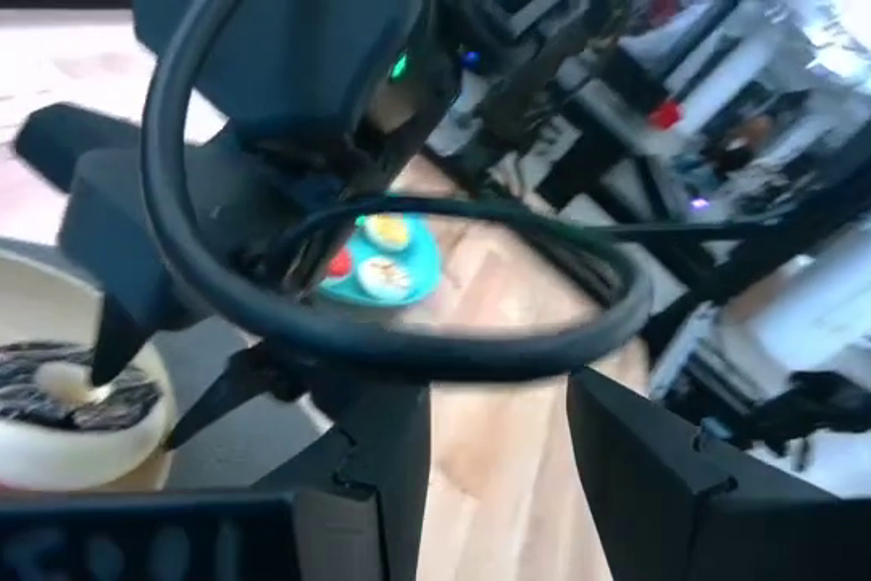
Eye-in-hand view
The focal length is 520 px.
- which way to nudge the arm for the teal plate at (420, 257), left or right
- left
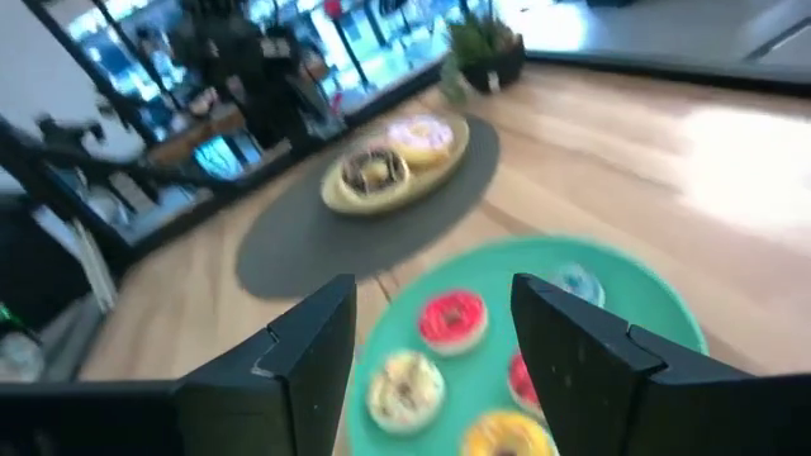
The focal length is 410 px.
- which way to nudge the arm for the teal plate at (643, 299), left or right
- right
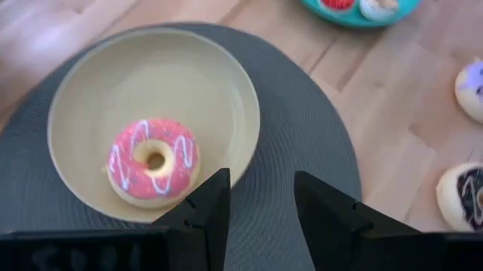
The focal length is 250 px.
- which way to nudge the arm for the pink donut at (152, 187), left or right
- left
